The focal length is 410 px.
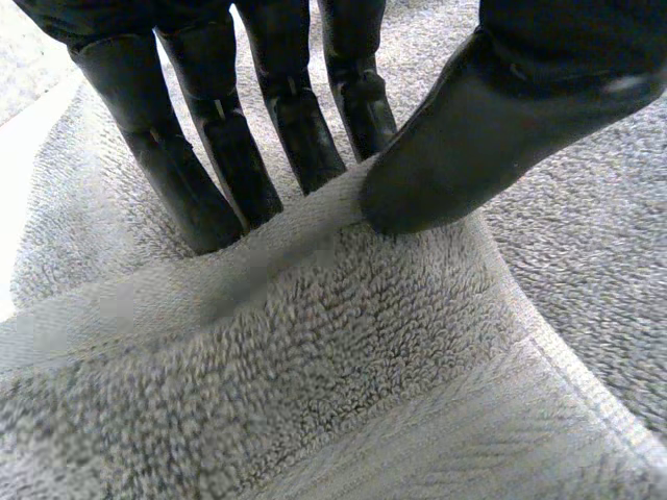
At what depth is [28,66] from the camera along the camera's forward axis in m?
0.476

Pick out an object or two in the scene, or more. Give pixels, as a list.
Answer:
- towel (344,354)

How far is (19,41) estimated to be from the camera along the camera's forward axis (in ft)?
1.518

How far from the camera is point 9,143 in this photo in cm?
44.1
